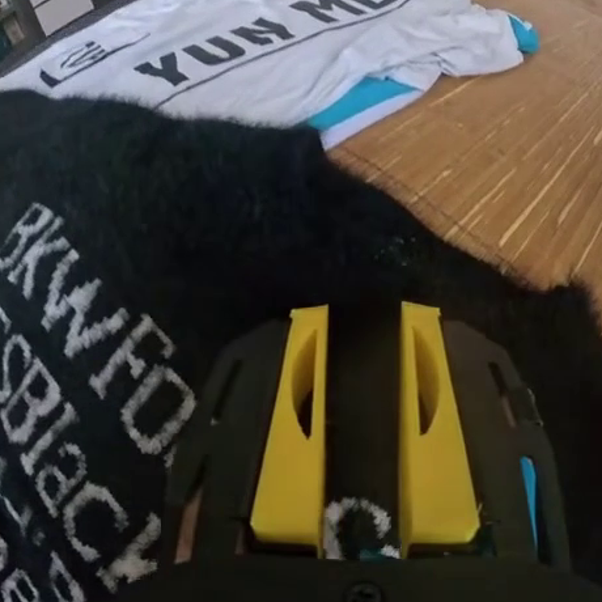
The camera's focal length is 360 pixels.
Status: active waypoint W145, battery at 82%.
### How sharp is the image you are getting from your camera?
Somewhat soft and blurry

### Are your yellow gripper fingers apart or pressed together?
They are apart, with a gap between them.

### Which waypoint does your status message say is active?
Waypoint W145

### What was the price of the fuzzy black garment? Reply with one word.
Unknown

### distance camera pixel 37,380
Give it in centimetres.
About 20.7 cm from the camera.

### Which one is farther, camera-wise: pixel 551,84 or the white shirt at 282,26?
Looks like the white shirt at 282,26.

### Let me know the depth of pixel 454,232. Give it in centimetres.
I'd estimate 26.8 cm.

